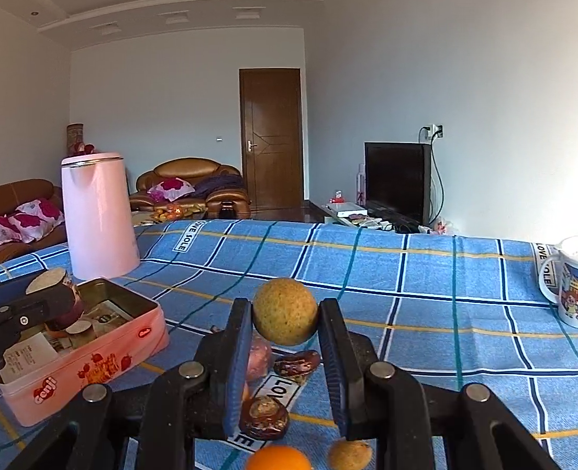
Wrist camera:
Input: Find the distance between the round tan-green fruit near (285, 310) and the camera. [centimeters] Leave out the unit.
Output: 11.1
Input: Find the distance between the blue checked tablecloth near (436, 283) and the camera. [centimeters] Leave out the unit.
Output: 41.3
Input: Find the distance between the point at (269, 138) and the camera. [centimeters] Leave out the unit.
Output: 445.3
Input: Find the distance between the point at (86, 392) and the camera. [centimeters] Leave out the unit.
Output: 6.2
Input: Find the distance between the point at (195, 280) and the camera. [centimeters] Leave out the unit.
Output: 48.8
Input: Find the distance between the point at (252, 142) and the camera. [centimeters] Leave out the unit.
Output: 441.4
